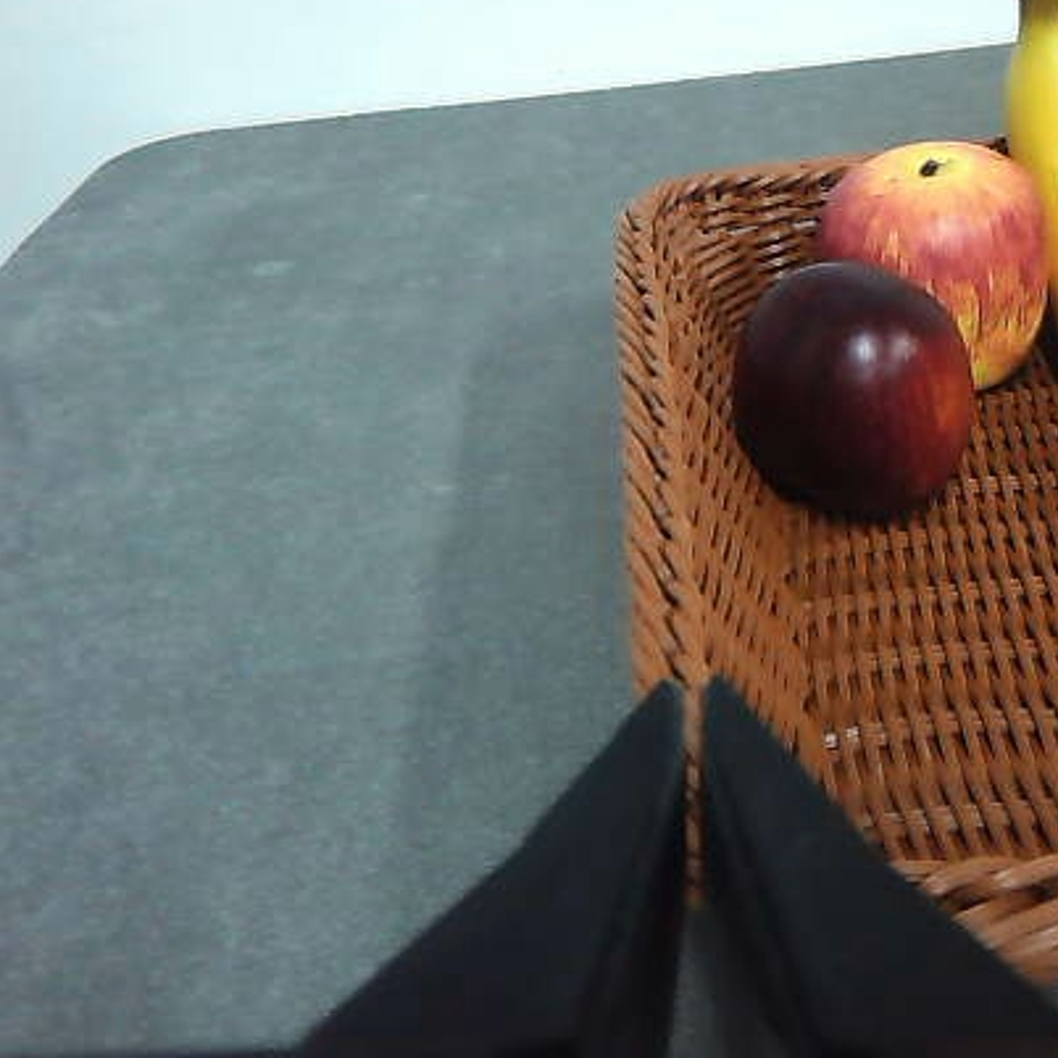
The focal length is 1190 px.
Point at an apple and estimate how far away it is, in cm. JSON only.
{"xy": [946, 214], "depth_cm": 33.5}
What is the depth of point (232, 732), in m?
0.290
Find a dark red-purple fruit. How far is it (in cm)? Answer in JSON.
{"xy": [851, 375], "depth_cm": 29.6}
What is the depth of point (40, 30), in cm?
66.0
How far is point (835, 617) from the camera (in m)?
0.296
